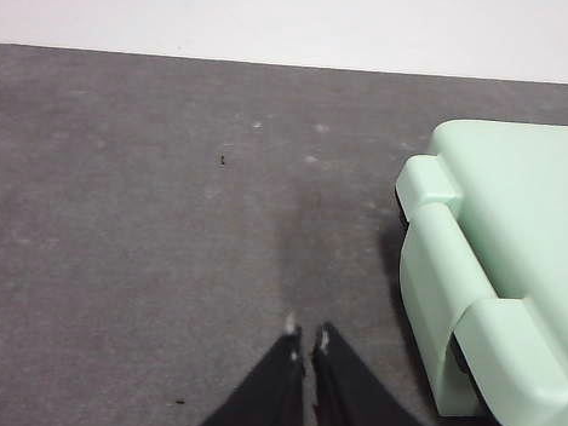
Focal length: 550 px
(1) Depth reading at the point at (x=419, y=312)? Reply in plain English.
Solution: That's 26.6cm.
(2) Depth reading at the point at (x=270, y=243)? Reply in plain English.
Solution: That's 36.6cm.
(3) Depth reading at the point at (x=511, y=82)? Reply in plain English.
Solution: That's 70.6cm.
